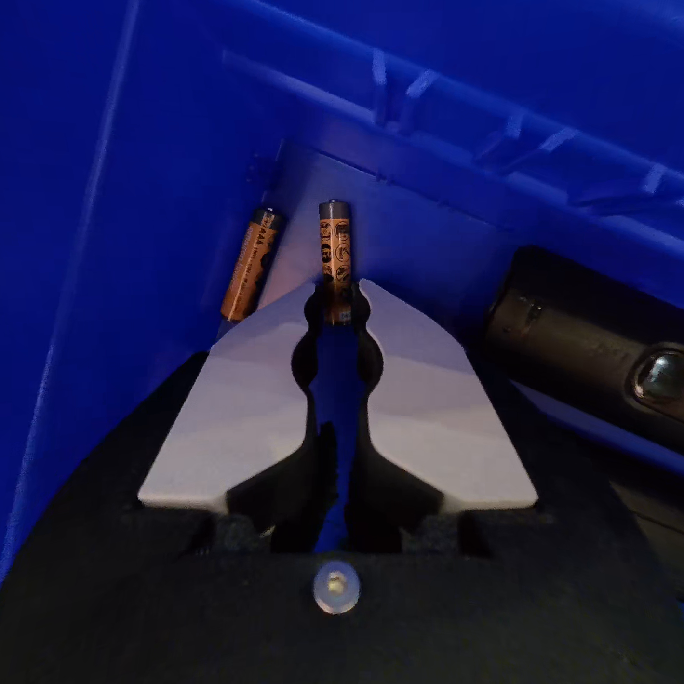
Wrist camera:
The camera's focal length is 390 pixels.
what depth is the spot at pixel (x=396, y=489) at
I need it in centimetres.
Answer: 7.0
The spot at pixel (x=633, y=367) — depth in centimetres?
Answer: 12.0
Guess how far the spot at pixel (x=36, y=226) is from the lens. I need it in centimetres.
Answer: 6.3
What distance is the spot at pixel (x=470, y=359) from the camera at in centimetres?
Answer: 9.2
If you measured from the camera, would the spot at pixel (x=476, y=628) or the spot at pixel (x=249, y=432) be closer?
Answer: spot at pixel (x=476, y=628)
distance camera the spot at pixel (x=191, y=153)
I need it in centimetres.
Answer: 9.1
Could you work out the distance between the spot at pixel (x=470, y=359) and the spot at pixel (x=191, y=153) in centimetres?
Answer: 8.3
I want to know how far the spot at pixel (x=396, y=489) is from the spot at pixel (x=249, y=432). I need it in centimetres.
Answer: 2.9
